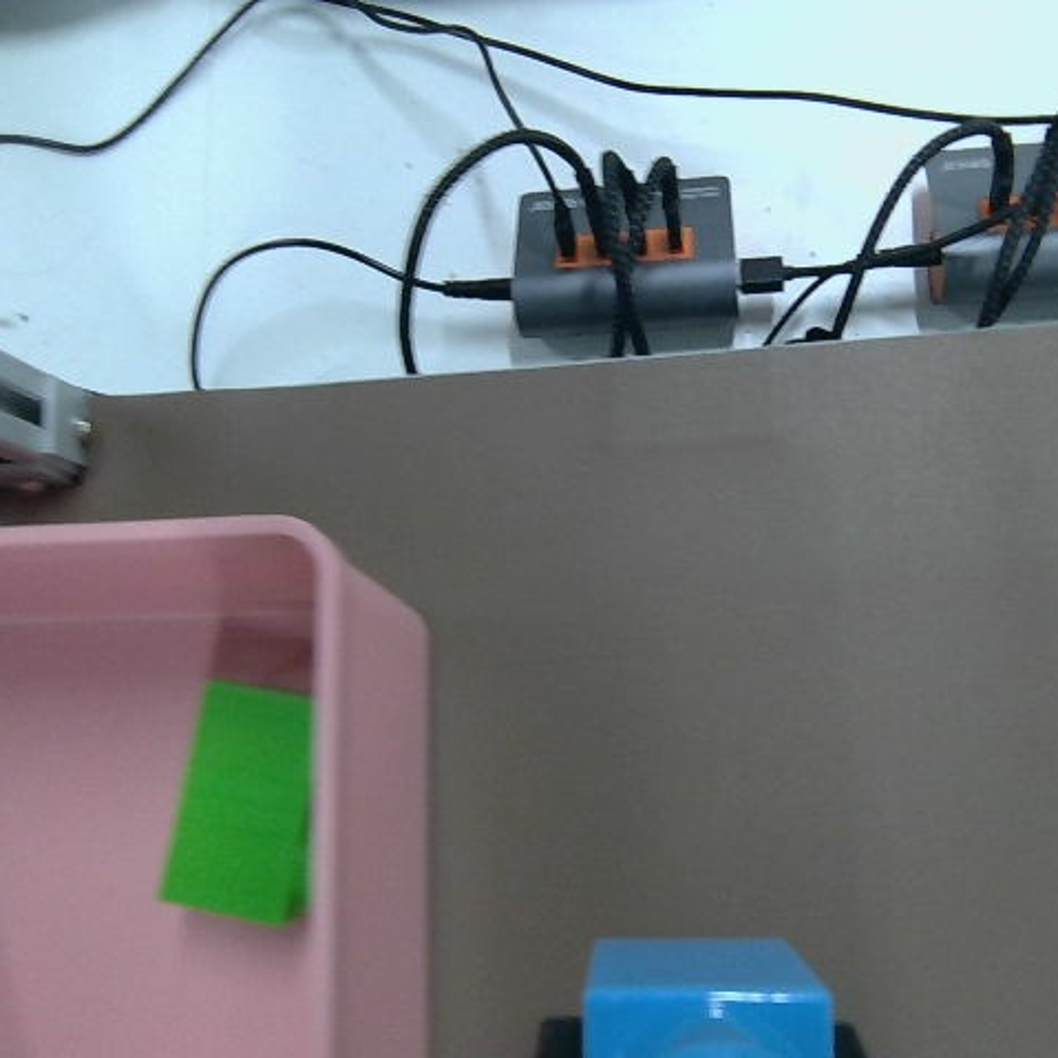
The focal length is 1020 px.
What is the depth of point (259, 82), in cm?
49.9
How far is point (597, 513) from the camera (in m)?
0.326
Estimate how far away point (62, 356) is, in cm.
48.4
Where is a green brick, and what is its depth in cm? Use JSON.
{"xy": [237, 864], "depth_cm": 28.9}
